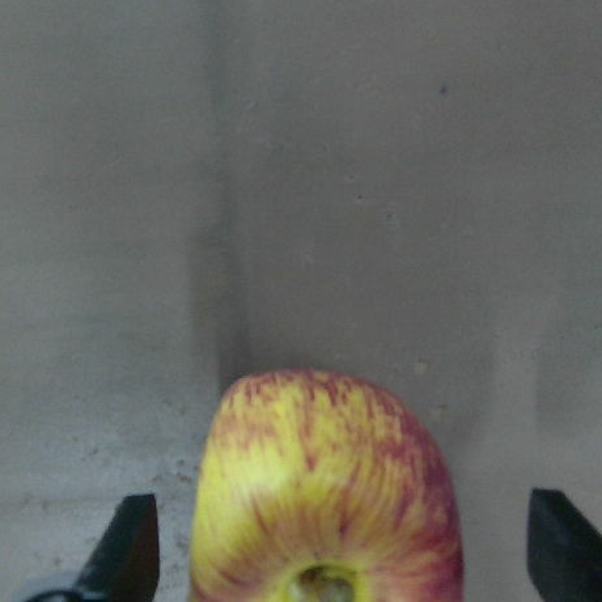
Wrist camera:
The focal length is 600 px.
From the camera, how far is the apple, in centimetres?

10.9 cm.

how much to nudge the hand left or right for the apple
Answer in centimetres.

Left 0.6 cm.

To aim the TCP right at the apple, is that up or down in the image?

Up.

